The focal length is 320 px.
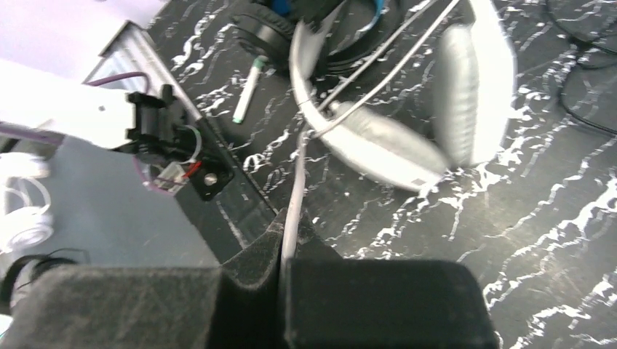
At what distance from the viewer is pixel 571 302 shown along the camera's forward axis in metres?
0.335

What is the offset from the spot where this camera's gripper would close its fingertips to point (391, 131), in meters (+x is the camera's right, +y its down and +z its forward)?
(0.079, -0.058, 0.123)

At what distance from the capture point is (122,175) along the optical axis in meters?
0.587

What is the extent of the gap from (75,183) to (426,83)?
678 millimetres

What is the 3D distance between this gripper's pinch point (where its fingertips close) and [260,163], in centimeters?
34.5

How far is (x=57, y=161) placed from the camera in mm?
660

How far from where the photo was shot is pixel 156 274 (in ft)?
0.108

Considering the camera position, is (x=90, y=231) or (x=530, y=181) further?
(x=90, y=231)

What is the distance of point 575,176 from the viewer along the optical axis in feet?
1.138

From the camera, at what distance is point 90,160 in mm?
623

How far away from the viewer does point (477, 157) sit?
0.910 ft

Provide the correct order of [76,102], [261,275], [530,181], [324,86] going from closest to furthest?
[261,275] < [76,102] < [530,181] < [324,86]

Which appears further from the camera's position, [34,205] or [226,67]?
[34,205]

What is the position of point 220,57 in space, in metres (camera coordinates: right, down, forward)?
(-0.151, -0.207, 0.539)

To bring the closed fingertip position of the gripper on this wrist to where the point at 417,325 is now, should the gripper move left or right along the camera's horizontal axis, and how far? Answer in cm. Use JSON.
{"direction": "right", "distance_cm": 1.8}

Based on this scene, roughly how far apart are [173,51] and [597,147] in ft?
2.122

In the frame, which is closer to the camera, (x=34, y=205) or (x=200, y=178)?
(x=200, y=178)

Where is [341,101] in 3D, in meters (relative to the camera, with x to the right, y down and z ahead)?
(0.047, -0.110, 0.453)

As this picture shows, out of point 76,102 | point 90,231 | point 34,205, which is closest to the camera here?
point 76,102

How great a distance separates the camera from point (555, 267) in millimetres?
343

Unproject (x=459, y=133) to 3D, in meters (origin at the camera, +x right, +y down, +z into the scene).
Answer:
(0.128, -0.038, 0.268)

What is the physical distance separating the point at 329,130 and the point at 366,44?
229mm

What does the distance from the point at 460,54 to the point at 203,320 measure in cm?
26.9

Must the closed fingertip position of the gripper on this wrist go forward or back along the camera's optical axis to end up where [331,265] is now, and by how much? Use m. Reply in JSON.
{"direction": "back", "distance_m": 0.114}

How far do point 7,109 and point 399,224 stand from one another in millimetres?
435

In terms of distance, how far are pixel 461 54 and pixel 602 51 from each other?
245 mm

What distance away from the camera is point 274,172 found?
475 millimetres
